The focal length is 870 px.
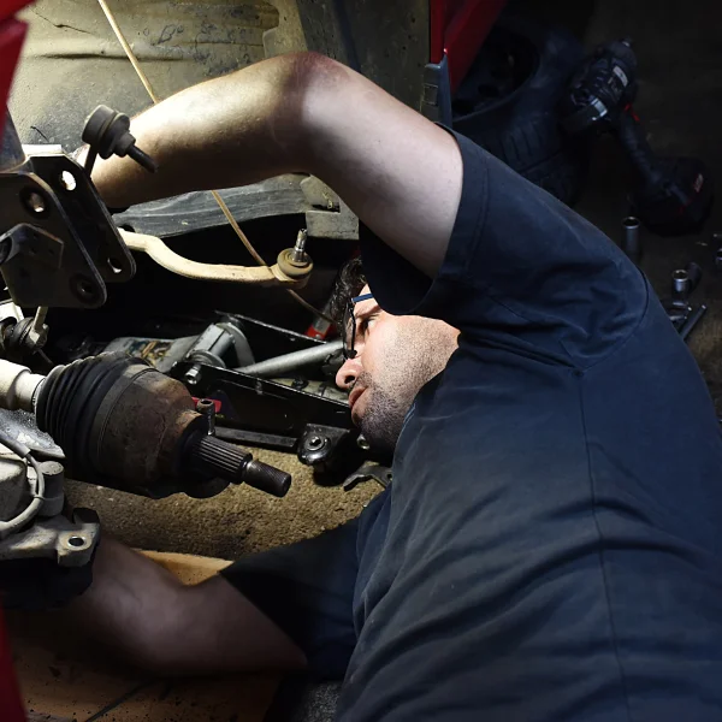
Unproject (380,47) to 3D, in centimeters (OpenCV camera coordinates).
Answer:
(4, -63, 173)

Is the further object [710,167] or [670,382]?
[710,167]

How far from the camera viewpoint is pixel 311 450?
5.74 ft

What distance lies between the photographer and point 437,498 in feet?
3.14

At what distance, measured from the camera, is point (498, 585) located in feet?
2.86

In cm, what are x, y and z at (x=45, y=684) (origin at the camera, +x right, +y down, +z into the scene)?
(-49, 50, 134)

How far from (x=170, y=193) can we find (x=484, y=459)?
0.46 m

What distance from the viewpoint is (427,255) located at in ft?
2.95

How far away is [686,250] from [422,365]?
1.48 metres

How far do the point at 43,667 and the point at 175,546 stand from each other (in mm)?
385

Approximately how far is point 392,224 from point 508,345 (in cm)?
18

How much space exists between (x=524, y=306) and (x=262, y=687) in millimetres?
760

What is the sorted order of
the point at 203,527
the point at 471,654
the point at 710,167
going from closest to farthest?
1. the point at 471,654
2. the point at 203,527
3. the point at 710,167

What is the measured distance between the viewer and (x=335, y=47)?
1697 mm

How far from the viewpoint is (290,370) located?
6.05 ft

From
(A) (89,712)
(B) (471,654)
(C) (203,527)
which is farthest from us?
(C) (203,527)

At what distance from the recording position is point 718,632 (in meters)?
0.84

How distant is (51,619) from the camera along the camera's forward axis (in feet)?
4.62

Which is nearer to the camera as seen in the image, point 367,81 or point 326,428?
point 367,81

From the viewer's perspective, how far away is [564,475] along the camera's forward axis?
2.89ft

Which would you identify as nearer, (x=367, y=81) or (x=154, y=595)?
(x=367, y=81)

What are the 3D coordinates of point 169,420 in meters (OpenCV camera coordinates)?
(-0.20, 0.06, 0.91)

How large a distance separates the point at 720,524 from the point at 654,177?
1.64m
